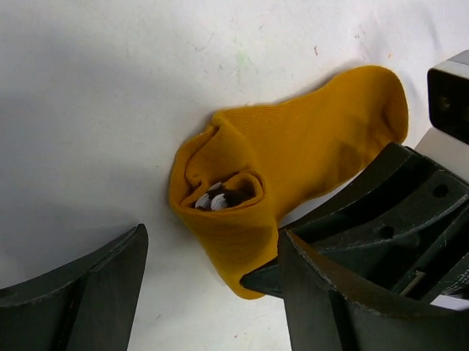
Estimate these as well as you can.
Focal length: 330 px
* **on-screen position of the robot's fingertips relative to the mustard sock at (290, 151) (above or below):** below
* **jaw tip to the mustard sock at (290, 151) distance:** 87 mm
